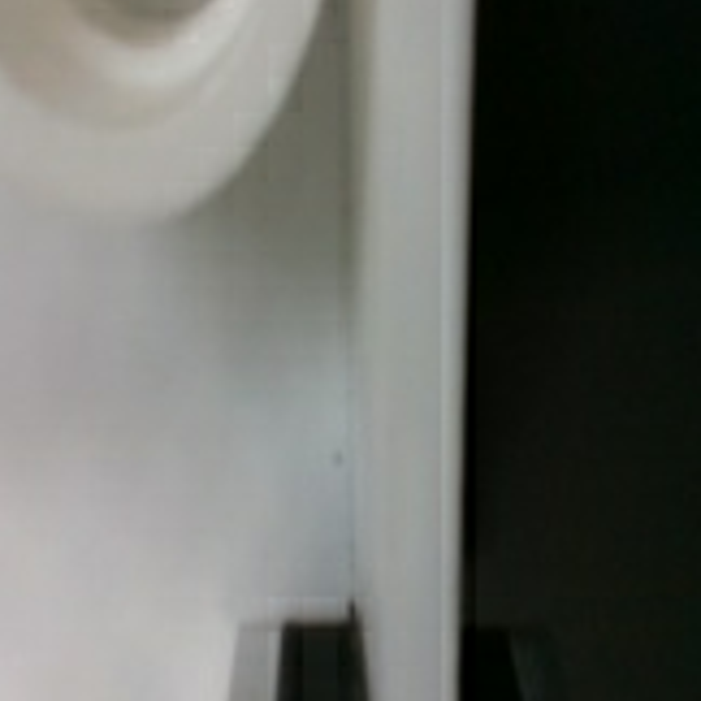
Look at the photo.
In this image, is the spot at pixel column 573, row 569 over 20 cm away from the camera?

nope

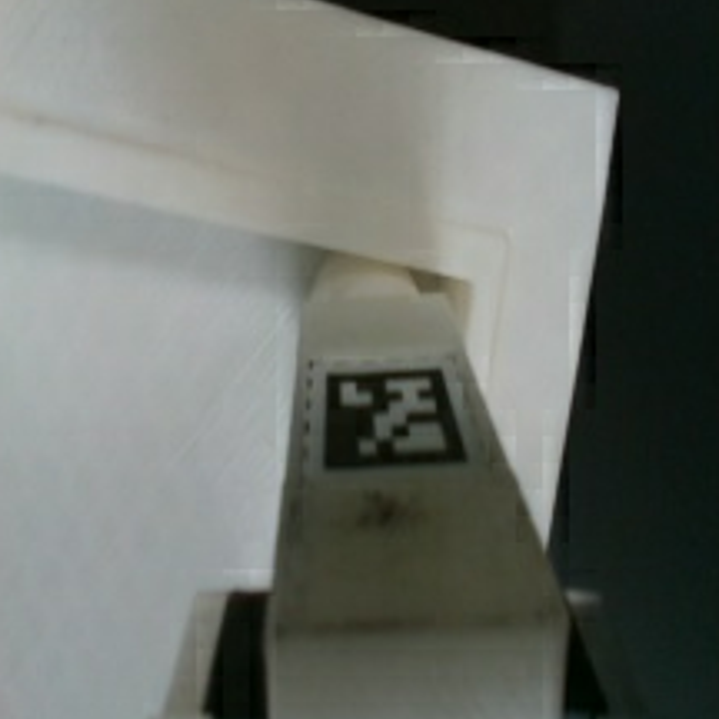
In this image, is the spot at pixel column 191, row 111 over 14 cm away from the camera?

nope

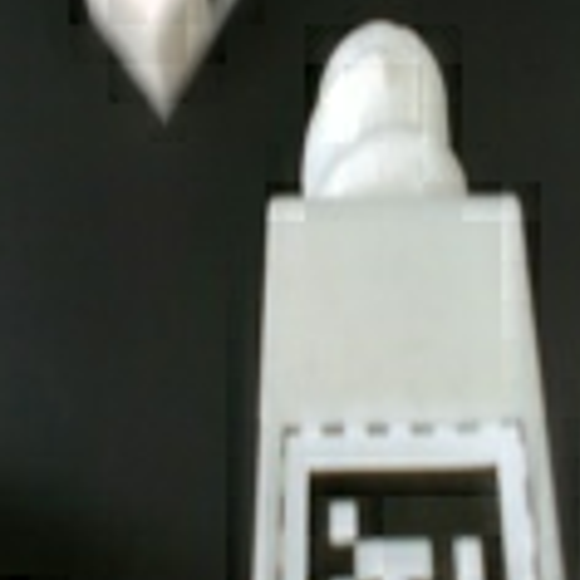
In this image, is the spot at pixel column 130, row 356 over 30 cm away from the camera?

nope

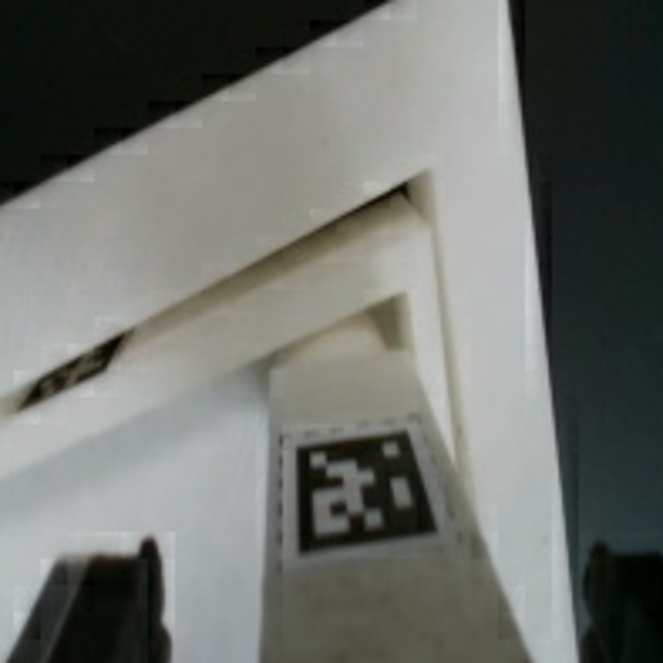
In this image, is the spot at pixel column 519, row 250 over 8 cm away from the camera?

yep

